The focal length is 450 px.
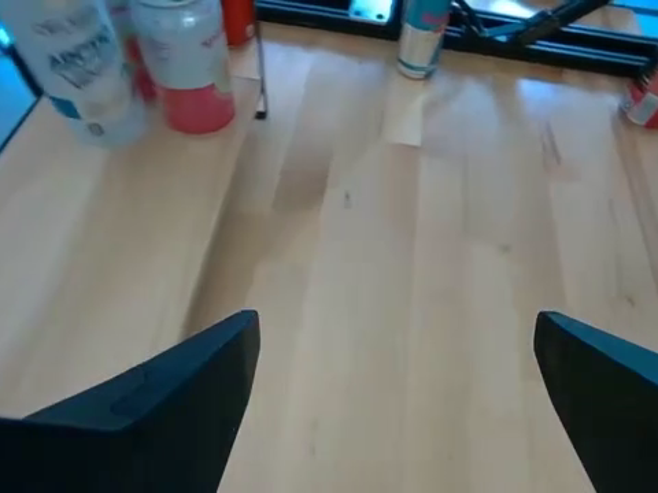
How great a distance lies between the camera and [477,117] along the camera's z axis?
517 mm

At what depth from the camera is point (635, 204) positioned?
0.457 meters

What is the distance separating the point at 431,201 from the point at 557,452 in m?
0.246

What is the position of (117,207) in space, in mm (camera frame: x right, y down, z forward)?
(-171, -31, 368)

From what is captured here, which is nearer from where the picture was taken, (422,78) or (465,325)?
(465,325)

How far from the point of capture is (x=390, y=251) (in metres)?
0.412

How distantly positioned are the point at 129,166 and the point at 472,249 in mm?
317

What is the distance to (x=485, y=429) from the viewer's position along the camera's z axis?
328mm

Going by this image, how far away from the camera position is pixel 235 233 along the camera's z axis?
0.415 m

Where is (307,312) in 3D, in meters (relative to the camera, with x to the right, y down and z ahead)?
(-0.017, 0.056, 0.374)

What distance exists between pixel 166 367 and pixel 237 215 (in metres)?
0.360

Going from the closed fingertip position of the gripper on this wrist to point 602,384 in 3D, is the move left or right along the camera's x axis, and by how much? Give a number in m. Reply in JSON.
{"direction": "right", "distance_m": 0.034}

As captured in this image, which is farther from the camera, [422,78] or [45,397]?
[422,78]

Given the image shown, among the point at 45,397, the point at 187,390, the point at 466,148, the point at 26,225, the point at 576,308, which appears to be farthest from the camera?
the point at 466,148

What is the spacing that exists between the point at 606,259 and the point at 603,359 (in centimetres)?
40.6

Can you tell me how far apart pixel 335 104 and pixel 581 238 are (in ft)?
1.000

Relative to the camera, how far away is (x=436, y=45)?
0.523m

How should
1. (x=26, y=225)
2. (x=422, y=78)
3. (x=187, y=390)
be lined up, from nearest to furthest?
(x=187, y=390) → (x=26, y=225) → (x=422, y=78)

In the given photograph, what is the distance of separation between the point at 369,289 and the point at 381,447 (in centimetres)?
12.9

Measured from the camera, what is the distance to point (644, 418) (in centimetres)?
6.8

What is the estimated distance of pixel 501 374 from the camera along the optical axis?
0.351 metres

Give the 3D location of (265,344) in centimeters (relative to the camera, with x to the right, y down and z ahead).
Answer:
(-5.0, 7.9, 35.8)

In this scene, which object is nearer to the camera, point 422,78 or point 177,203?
point 177,203

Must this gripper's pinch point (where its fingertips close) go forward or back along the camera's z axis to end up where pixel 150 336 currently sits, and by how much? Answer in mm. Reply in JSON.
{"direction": "forward", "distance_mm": 202}

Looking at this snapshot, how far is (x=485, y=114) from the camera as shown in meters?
0.521

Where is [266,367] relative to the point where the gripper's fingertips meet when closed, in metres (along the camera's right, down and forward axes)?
(-0.065, 0.074, 0.240)

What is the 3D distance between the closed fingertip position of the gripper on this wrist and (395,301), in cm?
27.9
